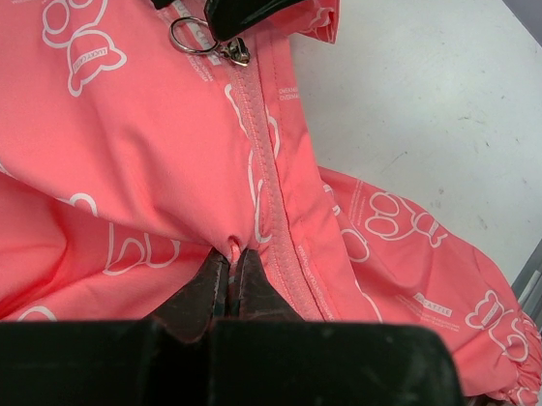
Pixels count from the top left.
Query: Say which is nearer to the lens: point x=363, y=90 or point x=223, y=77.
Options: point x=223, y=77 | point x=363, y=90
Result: point x=223, y=77
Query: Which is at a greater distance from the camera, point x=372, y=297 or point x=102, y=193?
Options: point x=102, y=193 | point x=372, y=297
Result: point x=372, y=297
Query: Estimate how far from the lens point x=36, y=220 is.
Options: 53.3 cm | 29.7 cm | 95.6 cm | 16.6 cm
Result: 16.6 cm
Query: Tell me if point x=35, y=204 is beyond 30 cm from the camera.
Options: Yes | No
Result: No
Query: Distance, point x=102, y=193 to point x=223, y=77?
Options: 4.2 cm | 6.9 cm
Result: 6.9 cm
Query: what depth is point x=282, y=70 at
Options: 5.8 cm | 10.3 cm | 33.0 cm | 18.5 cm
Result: 18.5 cm
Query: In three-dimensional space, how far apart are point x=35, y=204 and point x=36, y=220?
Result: 0.8 cm
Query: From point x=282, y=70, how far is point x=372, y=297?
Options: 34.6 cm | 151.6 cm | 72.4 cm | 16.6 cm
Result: 16.6 cm
